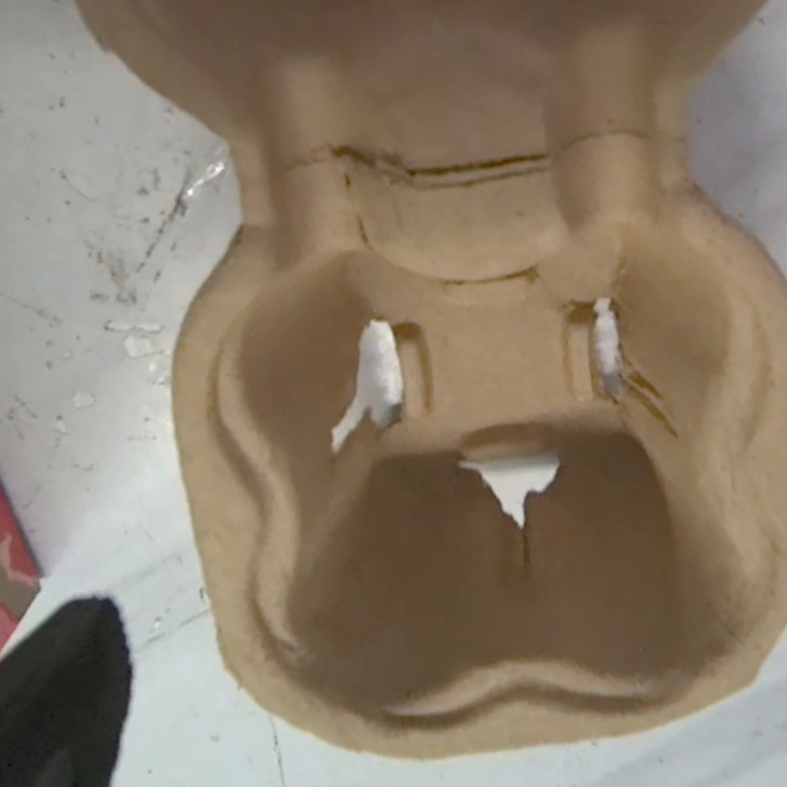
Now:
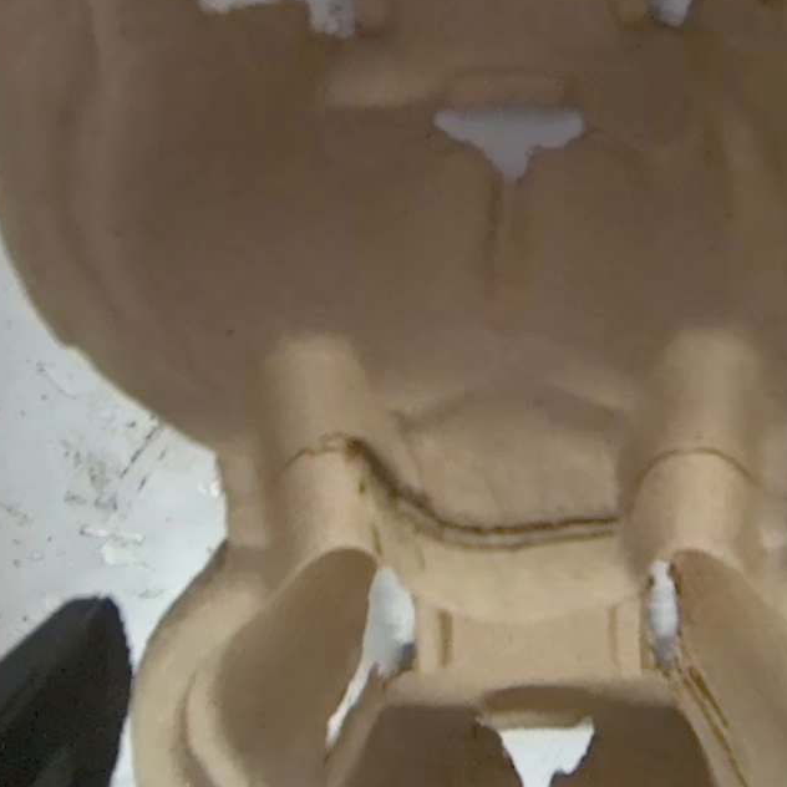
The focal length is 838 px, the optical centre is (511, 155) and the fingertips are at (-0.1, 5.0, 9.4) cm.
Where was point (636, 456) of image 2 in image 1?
[562, 132]
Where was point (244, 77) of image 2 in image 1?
out of view
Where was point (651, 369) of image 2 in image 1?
[567, 56]
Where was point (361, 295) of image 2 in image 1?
[337, 32]
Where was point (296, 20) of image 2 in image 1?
out of view
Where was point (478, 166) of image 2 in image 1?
out of view
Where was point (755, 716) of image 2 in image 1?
[676, 368]
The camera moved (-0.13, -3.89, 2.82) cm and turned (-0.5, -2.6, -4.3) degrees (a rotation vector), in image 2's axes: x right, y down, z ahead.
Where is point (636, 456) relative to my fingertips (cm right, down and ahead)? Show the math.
Same point in image 1: (562, 132)
Lens distortion: small
With the camera's turn undone = (562, 132) rotated by (0.5, 2.6, 4.3) degrees = (602, 130)
Parallax in y = 130 - 456 = -326 px
Pixels from centre = 130 - 155 = -25 px
Depth = (focal length * move down - pixels from centre * move ahead) / parallax = (838 * (-3.89) - (-25) * 2.82) / (-326) = (-3259.82 - (-70.5)) / (-326) = -3189.32 / (-326) = 9.8 cm
Right of the camera: about 1.5 cm
Down from the camera: about 3.3 cm
From the fingertips = (right, down, depth) - fingertips = (1.5, 3.3, 9.8) - (-0.1, 5.0, 9.4) = (1.6, -1.7, 0.4) cm
Between the fingers? maybe
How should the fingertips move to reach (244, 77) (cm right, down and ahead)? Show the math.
Same point in image 1: out of view, so can't triangulate
Depth: about 10.4 cm
Right of the camera = (x - centre x) * depth / focal length = (244 - 511) * 10.4 / 838 = -3.3 cm
Down from the camera = (y - centre y) * depth / focal length = (77 - 155) * 10.4 / 838 = -1.0 cm
From the fingertips = (right, down, depth) - fingertips = (-3.3, -1.0, 10.4) - (-0.1, 5.0, 9.4) = (-3.2, -6.0, 1.0) cm
Between the fingers? no
